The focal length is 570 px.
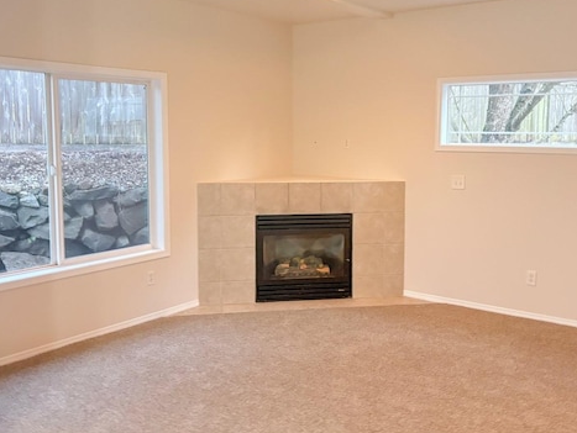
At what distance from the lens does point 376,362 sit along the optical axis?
3.63 meters

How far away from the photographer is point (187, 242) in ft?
15.6

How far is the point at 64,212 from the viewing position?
410 cm

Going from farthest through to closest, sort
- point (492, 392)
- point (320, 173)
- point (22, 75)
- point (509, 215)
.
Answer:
point (320, 173) → point (509, 215) → point (22, 75) → point (492, 392)

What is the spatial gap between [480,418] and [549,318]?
70.6 inches

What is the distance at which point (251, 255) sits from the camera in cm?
487

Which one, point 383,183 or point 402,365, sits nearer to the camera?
point 402,365

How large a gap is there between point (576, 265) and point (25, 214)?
12.7ft

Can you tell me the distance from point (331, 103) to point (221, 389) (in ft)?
9.69

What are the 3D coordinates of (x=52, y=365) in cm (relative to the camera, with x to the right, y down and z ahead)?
(-143, 91, 366)

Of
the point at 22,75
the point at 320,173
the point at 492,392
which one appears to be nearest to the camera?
the point at 492,392

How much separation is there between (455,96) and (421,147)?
0.50 metres

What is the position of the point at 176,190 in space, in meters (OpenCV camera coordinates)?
(-0.88, -0.21, 4.60)

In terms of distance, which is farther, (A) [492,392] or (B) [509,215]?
(B) [509,215]

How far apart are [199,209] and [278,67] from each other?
160 cm

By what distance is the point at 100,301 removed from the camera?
4.21m

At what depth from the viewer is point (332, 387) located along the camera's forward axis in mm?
3281

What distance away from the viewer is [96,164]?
4.27 metres

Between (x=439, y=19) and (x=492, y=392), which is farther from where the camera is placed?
(x=439, y=19)

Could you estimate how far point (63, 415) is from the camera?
3042 mm

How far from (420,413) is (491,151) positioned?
234cm

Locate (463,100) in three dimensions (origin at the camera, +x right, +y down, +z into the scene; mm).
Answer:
(1460, -966, 4652)

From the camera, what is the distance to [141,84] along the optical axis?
4428 millimetres
